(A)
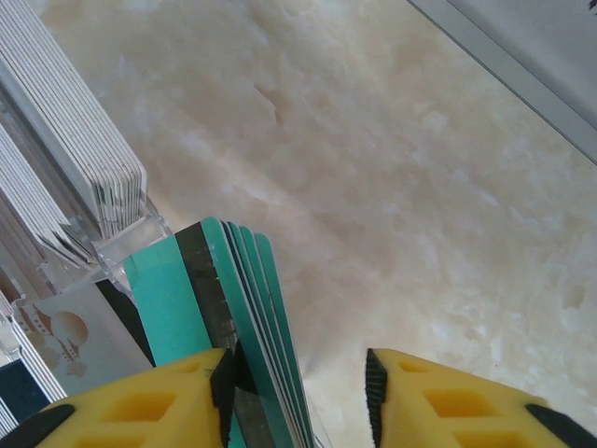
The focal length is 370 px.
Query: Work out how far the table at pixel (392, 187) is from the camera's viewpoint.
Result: Around 22.4 cm.
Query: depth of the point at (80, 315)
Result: Around 11.8 cm.
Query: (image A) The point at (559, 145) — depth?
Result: Around 24.2 cm.
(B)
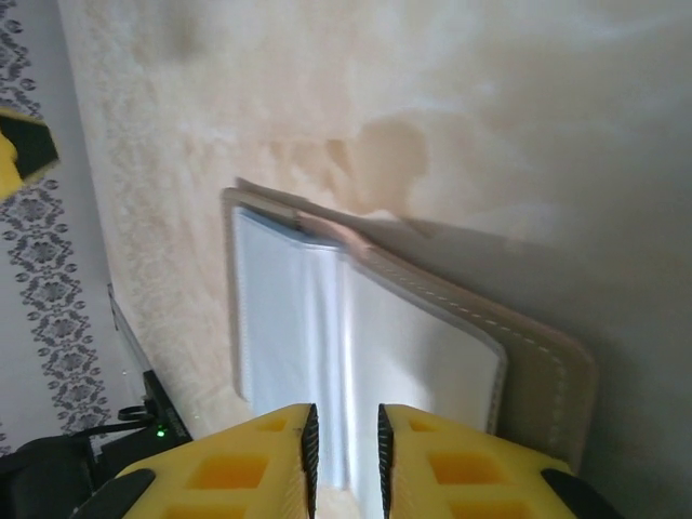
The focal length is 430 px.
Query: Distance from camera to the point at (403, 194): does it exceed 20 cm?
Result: No.
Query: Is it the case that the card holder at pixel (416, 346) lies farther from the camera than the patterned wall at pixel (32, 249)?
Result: No.
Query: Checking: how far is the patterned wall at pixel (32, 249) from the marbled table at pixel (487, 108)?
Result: Around 64.4 cm.
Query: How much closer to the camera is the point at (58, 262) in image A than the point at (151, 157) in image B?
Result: 16.6 cm.
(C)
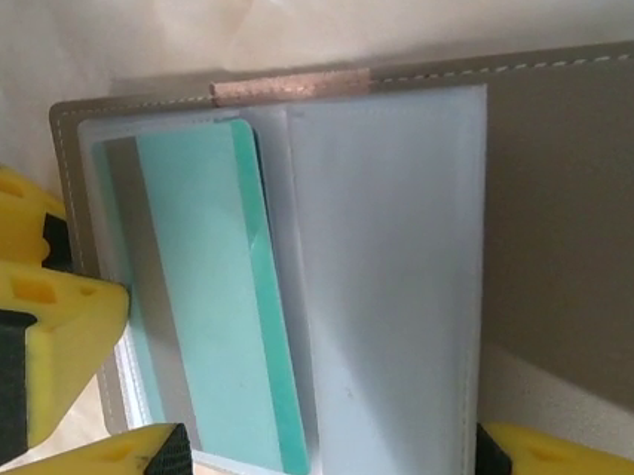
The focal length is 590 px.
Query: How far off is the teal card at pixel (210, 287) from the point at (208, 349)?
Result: Around 1.7 cm.
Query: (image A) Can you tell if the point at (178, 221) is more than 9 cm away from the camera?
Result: Yes.
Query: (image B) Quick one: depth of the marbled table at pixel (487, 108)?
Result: Around 8.4 cm.
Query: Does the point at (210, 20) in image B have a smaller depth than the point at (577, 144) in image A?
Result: Yes.
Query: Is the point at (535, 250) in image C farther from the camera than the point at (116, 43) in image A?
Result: No.
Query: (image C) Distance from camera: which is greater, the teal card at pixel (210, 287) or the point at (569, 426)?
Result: The teal card at pixel (210, 287).
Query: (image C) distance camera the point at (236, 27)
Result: Around 13.3 cm.
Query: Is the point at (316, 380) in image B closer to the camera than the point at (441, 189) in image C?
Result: No.
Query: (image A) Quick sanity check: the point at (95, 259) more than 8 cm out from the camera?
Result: Yes.
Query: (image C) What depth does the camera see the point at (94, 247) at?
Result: Around 16.8 cm.
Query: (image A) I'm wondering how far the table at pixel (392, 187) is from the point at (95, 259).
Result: Around 16.6 cm.
